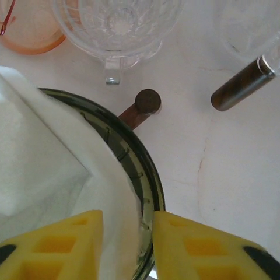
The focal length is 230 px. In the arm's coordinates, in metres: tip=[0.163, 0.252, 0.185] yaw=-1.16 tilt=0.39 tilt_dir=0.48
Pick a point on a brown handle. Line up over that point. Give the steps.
Brown handle: pixel (243, 87)
Where the gripper would land: (131, 158)
Gap right in the image ≈ 0.092 m
Gap up in the image ≈ 0.071 m
Image right, in the arm's axes = (cos(yaw), sin(yaw)) = (cos(-1.16), sin(-1.16)) = (0.399, -0.917)
Image up, in the arm's axes = (-sin(yaw), cos(yaw)) = (0.917, 0.399)
Move = gap right × image right + gap up × image up = 0.092 × (0.399, -0.917) + 0.071 × (0.917, 0.399) = (0.102, -0.056) m
New position = tip + move = (0.163, 0.252) + (0.102, -0.056) = (0.265, 0.196) m
Length of the move = √(0.102² + (-0.056)²) = 0.116 m
Lined up before the move (within 0.02 m)? 0.116 ≥ 0.02, so no
